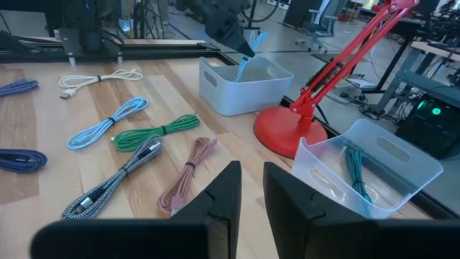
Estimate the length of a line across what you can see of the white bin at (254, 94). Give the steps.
True span ~ 20.2 cm
Opposite edges: (199, 86), (289, 85)
Apparent span = sqrt((289 - 199)**2 + (86 - 85)**2) = 90 px
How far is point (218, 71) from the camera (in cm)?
57.0
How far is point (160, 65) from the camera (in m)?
0.66
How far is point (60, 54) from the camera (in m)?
0.56
